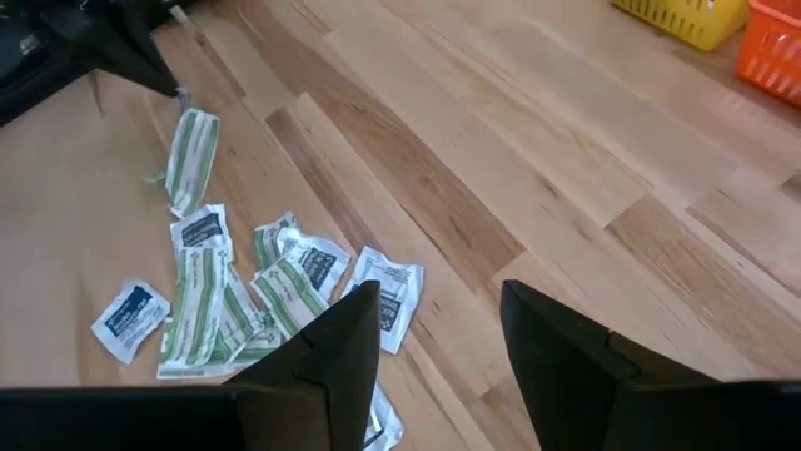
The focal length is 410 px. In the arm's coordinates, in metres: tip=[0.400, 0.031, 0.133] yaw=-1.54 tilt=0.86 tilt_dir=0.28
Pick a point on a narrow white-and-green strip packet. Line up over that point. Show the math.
Narrow white-and-green strip packet: pixel (288, 293)
Where the gripper would land: (494, 365)
Offset right in the image ~ -0.131 m
Offset up in the image ~ 0.049 m
Image right, in the arm's axes = (cos(yaw), sin(yaw)) = (cos(-1.54), sin(-1.54)) = (0.031, -1.000)
Image up, in the arm's axes = (-sin(yaw), cos(yaw)) = (1.000, 0.031)
Move = offset right * image right + offset up * image up = -0.131 * (0.031, -1.000) + 0.049 * (1.000, 0.031) = (0.045, 0.133) m
New position = tip + move = (0.400, 0.031) + (0.045, 0.133) = (0.445, 0.164) m
Distance to move = sqrt(0.045**2 + 0.133**2) = 0.140 m
Lined up already (within 0.02 m)? 0.140 >= 0.02, so no
